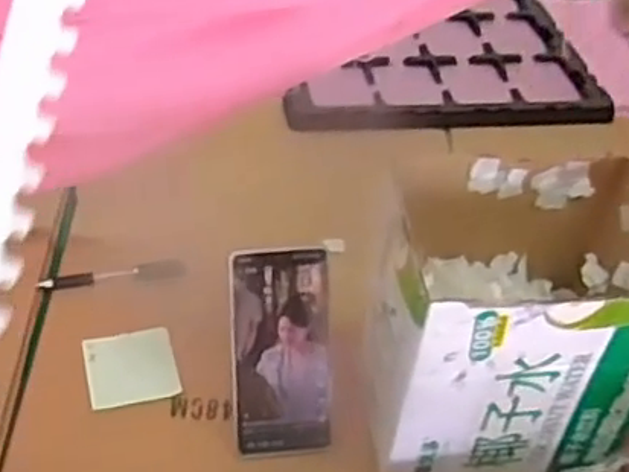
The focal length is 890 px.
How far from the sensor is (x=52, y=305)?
0.793 meters

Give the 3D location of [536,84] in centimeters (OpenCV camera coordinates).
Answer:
(10.7, -7.4, 44.8)

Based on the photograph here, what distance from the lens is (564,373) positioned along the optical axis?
627 millimetres

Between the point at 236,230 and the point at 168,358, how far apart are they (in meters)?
0.181

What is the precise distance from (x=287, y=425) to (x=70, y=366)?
0.196 meters

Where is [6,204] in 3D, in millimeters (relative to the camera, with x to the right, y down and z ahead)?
(-126, -13, 352)

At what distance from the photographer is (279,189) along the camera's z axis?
870 mm

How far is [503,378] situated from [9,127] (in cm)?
38.8

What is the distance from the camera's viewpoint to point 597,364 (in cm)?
62.3

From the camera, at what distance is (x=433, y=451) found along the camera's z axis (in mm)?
665

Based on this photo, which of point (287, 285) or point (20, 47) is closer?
point (20, 47)

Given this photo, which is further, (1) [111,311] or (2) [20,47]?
(1) [111,311]

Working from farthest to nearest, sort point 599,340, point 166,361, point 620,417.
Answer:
point 166,361
point 620,417
point 599,340

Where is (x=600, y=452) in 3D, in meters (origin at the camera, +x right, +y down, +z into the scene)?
(0.212, 0.162, 0.695)

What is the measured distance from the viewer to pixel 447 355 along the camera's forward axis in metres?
0.590

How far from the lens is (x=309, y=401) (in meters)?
0.704

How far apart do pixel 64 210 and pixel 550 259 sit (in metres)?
0.460

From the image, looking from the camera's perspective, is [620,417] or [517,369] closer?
[517,369]

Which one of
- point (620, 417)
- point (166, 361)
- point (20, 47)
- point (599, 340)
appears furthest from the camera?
point (166, 361)

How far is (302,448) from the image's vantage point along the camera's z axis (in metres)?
0.708

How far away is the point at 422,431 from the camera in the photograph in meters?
0.646

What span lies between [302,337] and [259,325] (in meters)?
0.037

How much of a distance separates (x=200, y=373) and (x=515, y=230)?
283 millimetres
